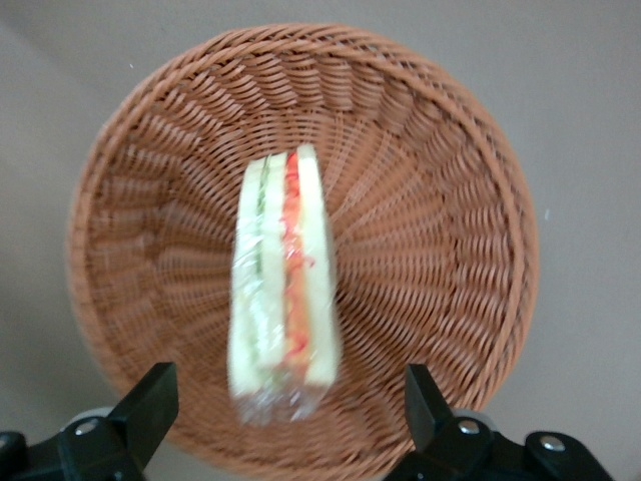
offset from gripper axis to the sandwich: Left: 7 mm, up: 16 mm.
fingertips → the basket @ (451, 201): 165 mm.
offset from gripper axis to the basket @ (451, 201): Right: 101 mm, up: 64 mm.
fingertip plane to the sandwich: 24 mm.
